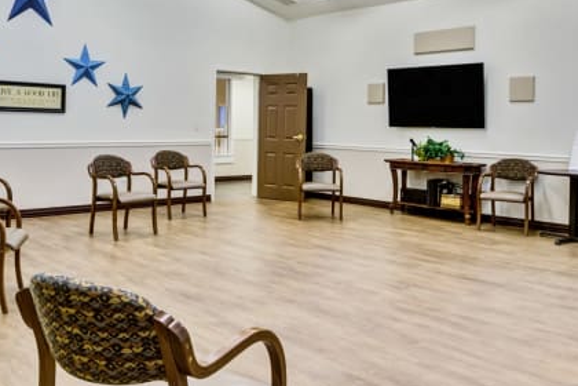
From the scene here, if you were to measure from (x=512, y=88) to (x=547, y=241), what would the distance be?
1.91 meters

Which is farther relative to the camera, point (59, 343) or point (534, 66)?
point (534, 66)

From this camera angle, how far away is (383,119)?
363 inches

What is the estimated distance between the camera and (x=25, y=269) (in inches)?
206

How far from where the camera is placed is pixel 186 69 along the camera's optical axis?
9042 mm

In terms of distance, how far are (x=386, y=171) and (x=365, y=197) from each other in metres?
0.56

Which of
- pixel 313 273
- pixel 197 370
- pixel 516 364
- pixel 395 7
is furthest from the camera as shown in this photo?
pixel 395 7

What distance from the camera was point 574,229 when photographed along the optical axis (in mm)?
6989

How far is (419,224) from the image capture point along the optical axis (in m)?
7.96

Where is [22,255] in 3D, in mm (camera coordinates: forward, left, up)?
(5699, 2371, -540)

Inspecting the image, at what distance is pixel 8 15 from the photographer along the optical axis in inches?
288

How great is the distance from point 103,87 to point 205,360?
23.4 ft

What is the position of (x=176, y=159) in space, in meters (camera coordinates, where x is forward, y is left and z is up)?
(8.07, 1.43, 0.45)

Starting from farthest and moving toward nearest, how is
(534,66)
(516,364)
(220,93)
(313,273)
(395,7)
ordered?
1. (220,93)
2. (395,7)
3. (534,66)
4. (313,273)
5. (516,364)

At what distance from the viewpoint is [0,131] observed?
745cm

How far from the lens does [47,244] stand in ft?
20.1

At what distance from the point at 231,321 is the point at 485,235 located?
409 cm

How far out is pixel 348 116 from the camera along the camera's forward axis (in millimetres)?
9624

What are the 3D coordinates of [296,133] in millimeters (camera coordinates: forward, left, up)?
(9660, -102, 927)

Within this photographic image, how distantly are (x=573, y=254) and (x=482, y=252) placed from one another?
2.75 ft

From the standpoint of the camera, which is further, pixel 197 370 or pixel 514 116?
pixel 514 116

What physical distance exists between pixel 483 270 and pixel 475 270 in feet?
0.23
